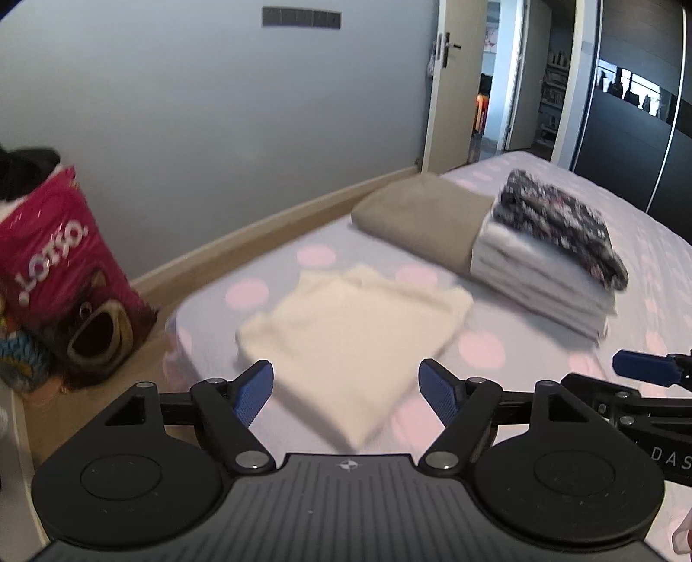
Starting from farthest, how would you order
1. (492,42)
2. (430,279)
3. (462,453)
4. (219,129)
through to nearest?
1. (492,42)
2. (219,129)
3. (430,279)
4. (462,453)

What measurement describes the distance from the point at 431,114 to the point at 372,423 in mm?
2053

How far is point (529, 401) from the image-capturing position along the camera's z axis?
8.8 centimetres

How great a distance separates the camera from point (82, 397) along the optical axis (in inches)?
30.25

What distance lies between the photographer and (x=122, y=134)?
31.79 inches

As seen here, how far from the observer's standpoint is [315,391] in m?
0.335

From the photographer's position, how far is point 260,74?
1063 millimetres

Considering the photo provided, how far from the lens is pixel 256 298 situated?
0.502 m

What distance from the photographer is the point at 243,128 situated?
1.154 m

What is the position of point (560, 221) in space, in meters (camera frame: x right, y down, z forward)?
(0.303, -0.098, 0.386)

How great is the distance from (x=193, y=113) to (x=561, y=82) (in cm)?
431.5

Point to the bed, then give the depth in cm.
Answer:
(498, 350), 43.5 cm

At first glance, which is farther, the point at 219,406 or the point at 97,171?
the point at 97,171

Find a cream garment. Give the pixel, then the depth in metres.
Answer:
(350, 333), 0.408 metres

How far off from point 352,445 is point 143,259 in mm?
1204

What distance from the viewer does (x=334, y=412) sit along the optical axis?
31.8cm

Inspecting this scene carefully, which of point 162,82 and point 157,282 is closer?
point 162,82

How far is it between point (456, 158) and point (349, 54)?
134.7cm

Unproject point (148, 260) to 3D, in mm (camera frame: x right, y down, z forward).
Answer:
(-819, -119, 1141)
